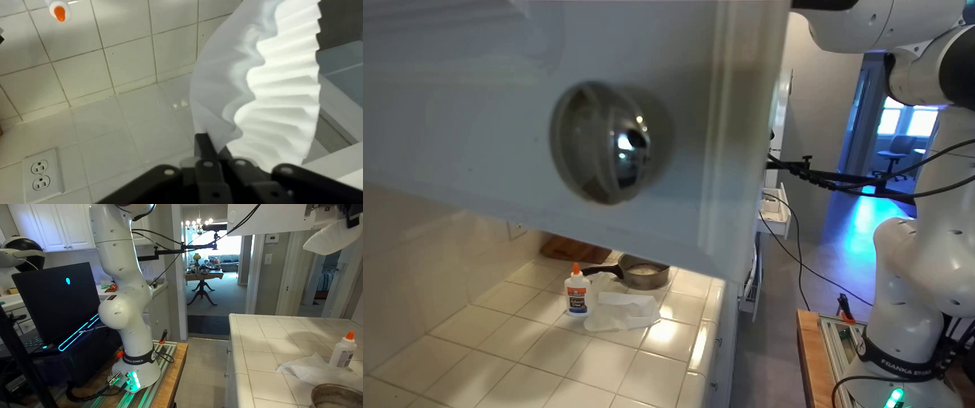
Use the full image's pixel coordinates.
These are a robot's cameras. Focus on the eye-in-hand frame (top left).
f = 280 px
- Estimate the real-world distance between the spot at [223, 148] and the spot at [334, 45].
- 3101 mm.
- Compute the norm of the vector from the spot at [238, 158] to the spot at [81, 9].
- 491 mm.
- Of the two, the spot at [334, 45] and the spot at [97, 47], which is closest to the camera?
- The spot at [97, 47].
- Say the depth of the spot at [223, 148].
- 145 mm.
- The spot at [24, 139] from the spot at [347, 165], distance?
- 597 mm.
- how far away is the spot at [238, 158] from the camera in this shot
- 134 mm.
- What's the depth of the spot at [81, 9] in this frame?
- 526 mm.
